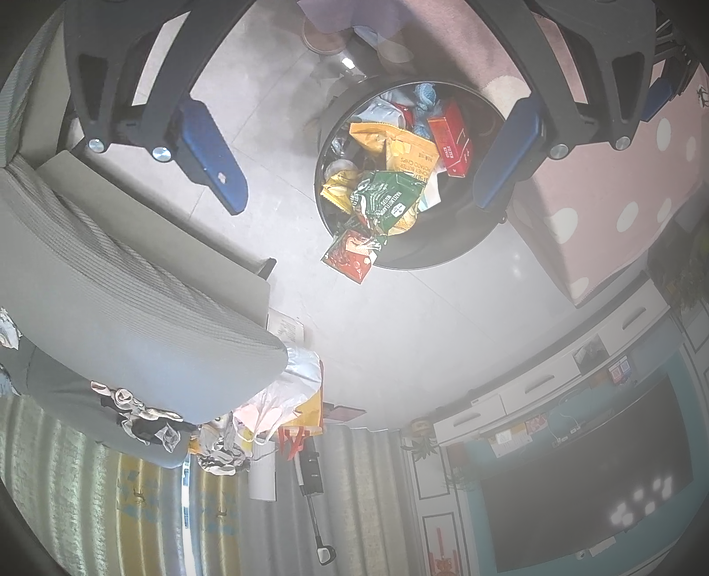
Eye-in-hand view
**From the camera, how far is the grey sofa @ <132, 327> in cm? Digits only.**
38.1

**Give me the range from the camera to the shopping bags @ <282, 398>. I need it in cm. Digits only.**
77.5

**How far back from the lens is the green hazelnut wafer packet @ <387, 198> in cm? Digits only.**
24.2

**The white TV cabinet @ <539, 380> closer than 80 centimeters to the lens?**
No.

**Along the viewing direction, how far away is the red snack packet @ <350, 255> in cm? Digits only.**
26.4

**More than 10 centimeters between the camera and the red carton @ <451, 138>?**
Yes.

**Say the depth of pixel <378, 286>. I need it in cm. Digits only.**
95.7

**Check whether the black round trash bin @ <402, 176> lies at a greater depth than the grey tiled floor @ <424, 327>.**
No.

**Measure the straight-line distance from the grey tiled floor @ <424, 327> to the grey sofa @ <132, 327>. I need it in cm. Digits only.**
107.6

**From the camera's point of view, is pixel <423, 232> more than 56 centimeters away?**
No.

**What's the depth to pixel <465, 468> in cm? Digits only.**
176.9

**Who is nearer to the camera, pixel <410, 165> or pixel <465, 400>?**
pixel <410, 165>

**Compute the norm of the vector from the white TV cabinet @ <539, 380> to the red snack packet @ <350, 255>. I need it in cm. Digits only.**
186.8

